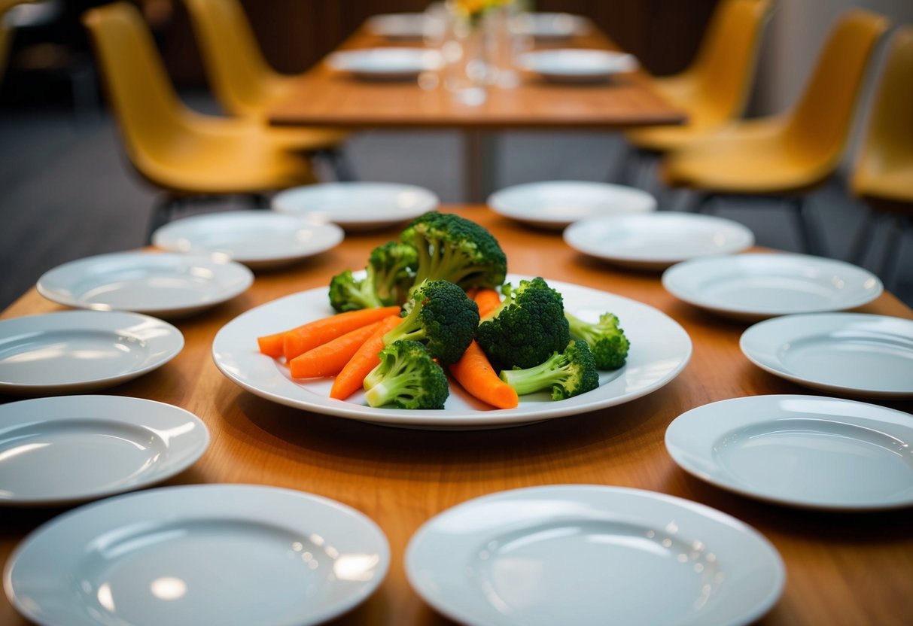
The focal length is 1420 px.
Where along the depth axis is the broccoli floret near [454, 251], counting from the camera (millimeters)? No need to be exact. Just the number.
1181
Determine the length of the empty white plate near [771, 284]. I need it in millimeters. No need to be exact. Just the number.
210
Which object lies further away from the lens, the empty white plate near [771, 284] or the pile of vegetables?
empty white plate
